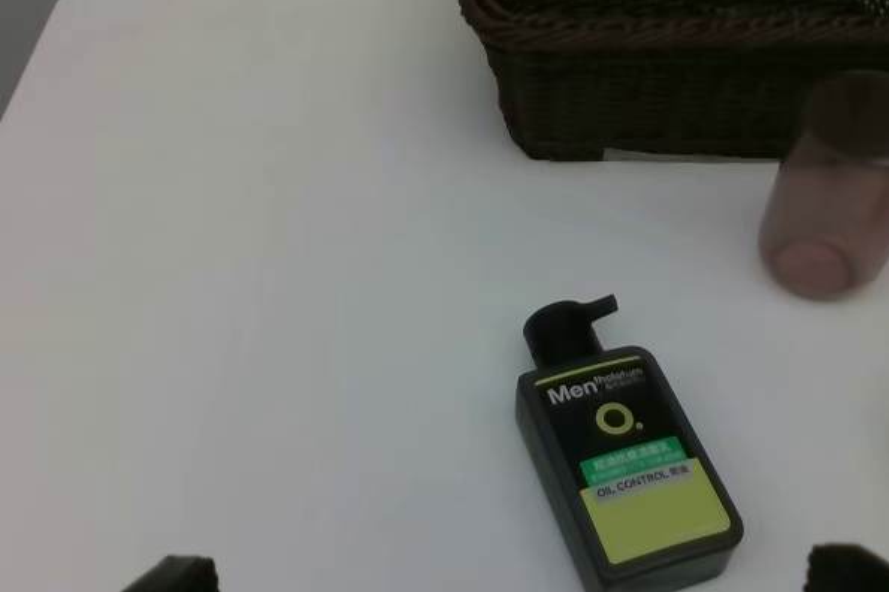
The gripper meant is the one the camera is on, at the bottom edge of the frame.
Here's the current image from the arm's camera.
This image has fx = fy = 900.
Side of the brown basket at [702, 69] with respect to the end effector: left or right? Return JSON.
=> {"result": "right"}
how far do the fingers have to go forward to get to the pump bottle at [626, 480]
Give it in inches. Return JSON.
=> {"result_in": 8.8}
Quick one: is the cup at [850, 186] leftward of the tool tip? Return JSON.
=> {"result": false}
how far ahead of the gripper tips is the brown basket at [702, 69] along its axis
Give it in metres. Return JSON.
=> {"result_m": 0.393}
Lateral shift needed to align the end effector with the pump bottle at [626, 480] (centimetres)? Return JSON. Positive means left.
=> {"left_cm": -5.6}
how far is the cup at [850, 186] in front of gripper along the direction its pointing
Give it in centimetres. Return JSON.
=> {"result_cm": 30.0}
